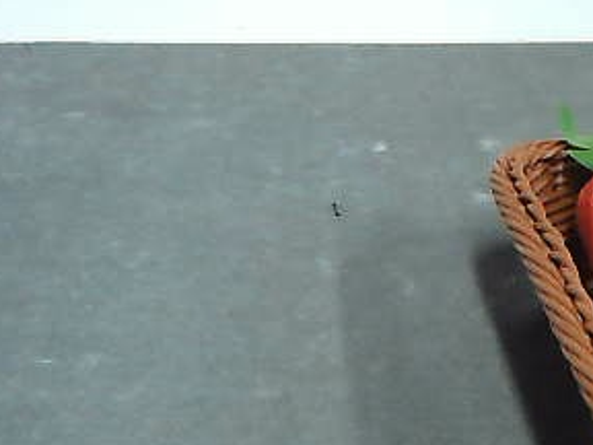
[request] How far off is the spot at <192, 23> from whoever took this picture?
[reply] 726 mm
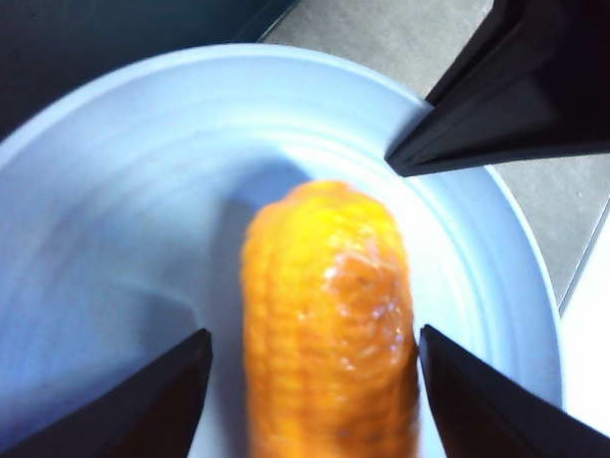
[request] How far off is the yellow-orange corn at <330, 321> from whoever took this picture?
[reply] 108 mm
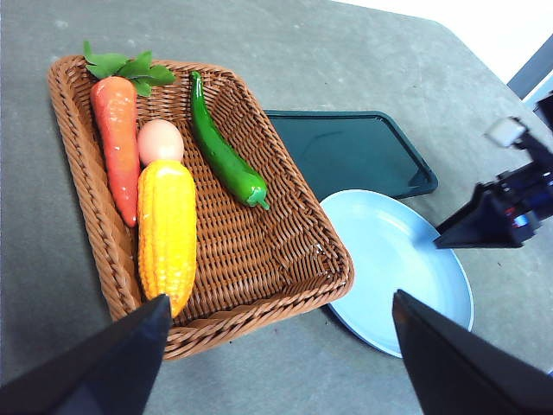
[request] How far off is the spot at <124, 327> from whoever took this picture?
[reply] 98 mm
